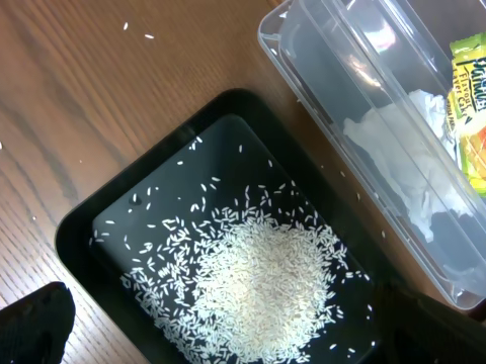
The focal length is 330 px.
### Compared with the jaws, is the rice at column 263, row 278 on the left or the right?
I'm going with right.

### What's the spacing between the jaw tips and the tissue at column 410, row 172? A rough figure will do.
21 centimetres from the fingertips.

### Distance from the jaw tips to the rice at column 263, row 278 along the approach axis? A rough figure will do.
14 centimetres from the fingertips.

